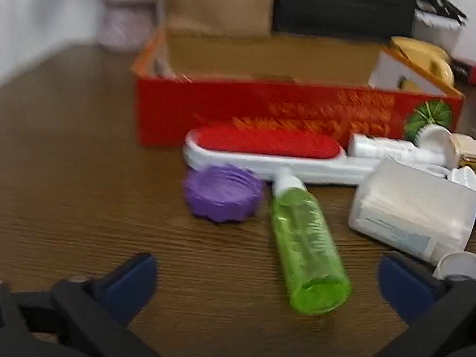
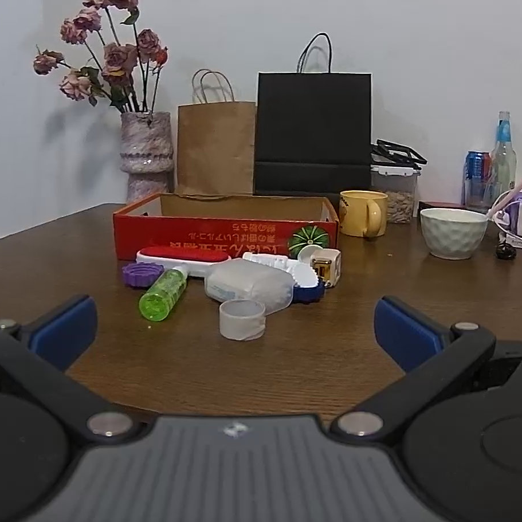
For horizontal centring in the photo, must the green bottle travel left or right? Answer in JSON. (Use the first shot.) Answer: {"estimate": "left"}
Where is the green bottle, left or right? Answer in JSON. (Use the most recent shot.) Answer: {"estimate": "left"}
